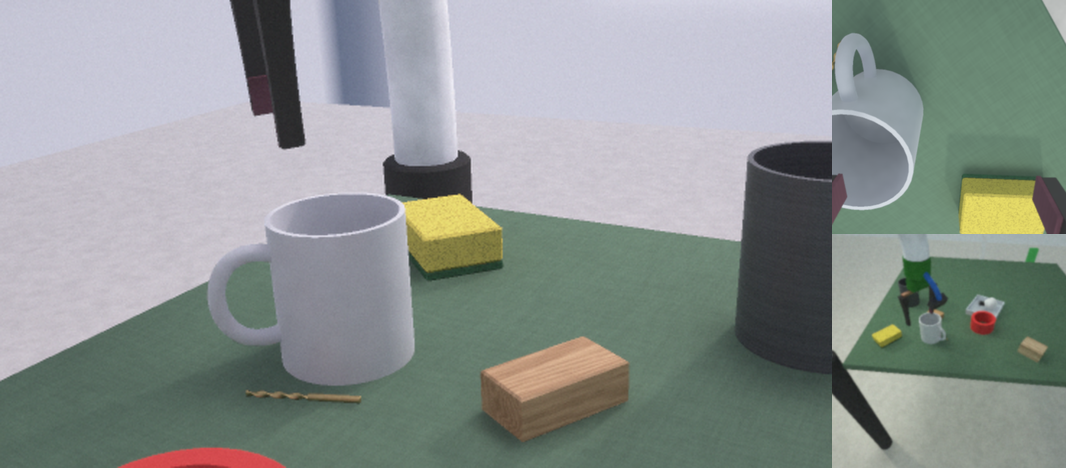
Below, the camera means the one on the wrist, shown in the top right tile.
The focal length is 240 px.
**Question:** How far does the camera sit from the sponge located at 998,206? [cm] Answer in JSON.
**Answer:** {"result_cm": 25.0}

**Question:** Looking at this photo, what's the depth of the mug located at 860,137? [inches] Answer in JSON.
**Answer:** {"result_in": 9.5}

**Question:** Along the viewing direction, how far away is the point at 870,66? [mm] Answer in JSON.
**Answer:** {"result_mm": 192}

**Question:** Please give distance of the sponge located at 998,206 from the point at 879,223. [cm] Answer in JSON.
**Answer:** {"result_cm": 15.5}

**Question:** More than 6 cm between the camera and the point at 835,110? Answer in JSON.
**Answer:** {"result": true}

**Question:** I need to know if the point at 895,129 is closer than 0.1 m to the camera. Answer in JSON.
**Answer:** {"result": false}

